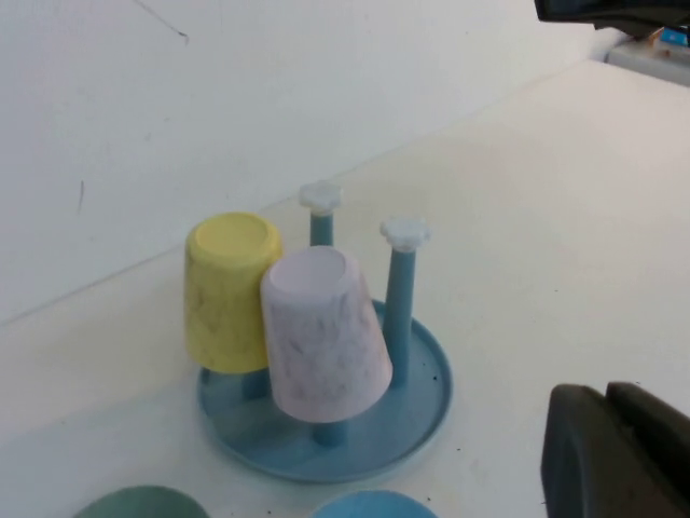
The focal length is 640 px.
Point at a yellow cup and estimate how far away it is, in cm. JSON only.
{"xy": [233, 247], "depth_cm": 38.8}
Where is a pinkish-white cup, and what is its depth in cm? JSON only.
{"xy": [329, 362], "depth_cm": 36.8}
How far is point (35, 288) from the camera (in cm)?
55.7
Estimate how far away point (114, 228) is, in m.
0.582
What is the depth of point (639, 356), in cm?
50.1
